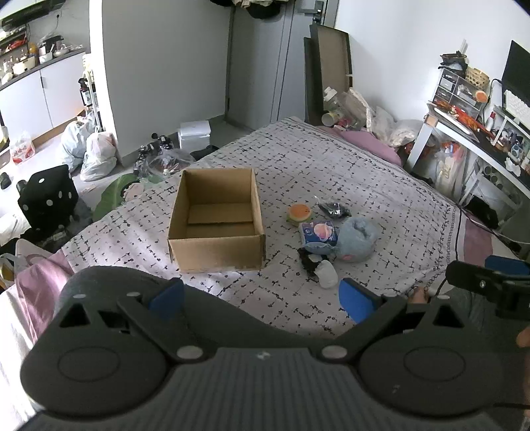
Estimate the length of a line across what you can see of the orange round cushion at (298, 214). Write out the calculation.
True span ≈ 5.2 cm
Edge pixels: (287, 214), (311, 214)
Span in pixels = 311 − 287 = 24 px
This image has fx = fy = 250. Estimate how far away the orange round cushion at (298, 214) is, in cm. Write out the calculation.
Distance = focal length × true span / span in pixels = 250 × 5.2 / 24 = 54.2 cm
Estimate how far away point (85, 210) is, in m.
1.055
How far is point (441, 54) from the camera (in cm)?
68.9
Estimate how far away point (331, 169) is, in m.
0.683
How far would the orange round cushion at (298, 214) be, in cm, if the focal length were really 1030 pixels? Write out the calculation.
Distance = focal length × true span / span in pixels = 1030 × 5.2 / 24 = 223.2 cm
